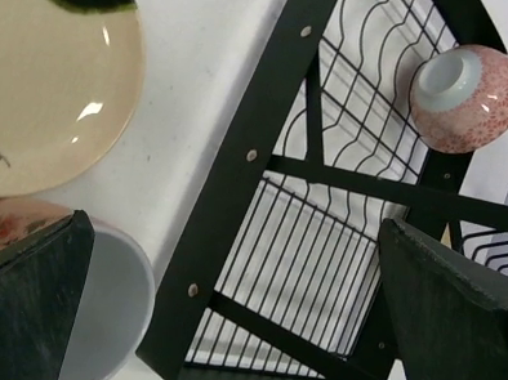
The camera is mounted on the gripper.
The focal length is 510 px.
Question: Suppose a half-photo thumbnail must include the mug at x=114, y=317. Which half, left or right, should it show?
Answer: Left.

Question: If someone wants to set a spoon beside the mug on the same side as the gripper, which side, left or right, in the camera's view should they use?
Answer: Right.

